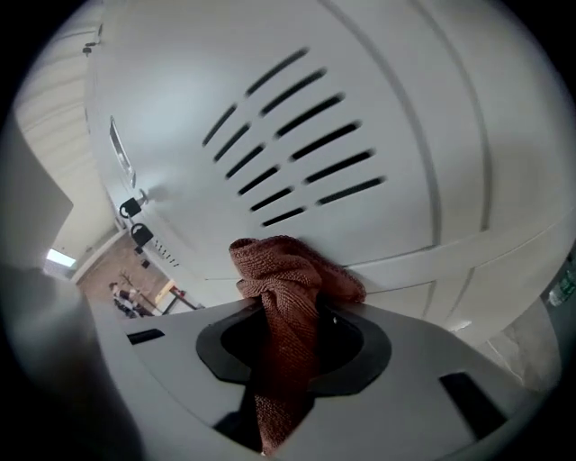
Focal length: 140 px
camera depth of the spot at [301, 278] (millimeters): 83
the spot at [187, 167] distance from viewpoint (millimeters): 65
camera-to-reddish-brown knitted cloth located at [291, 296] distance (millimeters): 75
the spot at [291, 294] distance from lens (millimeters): 76
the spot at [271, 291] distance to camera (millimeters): 82
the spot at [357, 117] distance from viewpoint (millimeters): 33
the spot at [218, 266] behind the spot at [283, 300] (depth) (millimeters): 51
